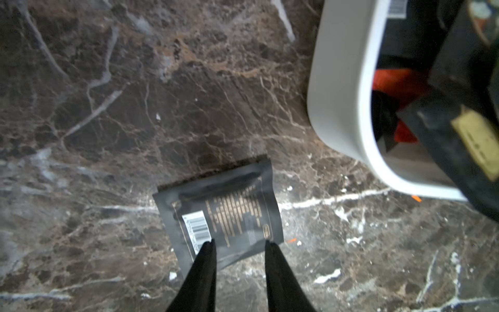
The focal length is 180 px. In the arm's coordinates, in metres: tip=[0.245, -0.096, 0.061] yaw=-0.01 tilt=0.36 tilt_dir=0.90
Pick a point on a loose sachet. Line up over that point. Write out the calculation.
Loose sachet: pixel (227, 207)
Where the gripper would land: (232, 209)
Error right in the picture ≈ -0.004 m
Error up in the picture ≈ 0.002 m
Picture right, in the arm's axes = (cos(yaw), sin(yaw)) = (cos(-0.01), sin(-0.01)) = (1.000, -0.010)
Picture up, in the arm's axes = (-sin(yaw), cos(yaw)) = (0.010, 1.000)
Move = error right × picture right + error up × picture up = -0.004 × (1.000, -0.010) + 0.002 × (0.010, 1.000) = (-0.004, 0.002) m
New position = tip + move = (0.245, -0.096) + (-0.004, 0.002) = (0.241, -0.094) m
Distance to move = √((-0.004)² + 0.002²) = 0.004 m
Already lined up (within 0.02 m)? 0.004 < 0.02, so yes
